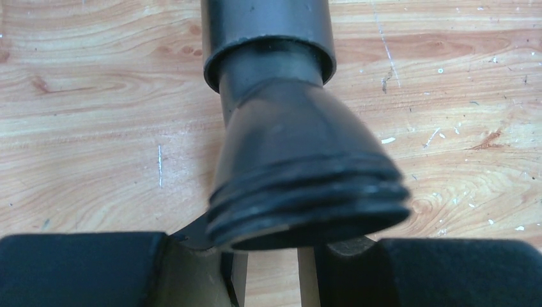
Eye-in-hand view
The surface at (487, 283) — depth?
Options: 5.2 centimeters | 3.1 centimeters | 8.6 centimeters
3.1 centimeters
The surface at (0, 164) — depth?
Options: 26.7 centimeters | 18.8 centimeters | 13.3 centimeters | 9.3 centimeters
13.3 centimeters
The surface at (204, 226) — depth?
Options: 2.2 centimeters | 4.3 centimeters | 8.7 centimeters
8.7 centimeters
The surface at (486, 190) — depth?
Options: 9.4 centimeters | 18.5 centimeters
18.5 centimeters
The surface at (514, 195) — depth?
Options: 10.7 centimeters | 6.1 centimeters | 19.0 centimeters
19.0 centimeters
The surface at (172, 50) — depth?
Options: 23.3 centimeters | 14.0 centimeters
14.0 centimeters
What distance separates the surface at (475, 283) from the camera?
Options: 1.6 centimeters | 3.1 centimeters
3.1 centimeters
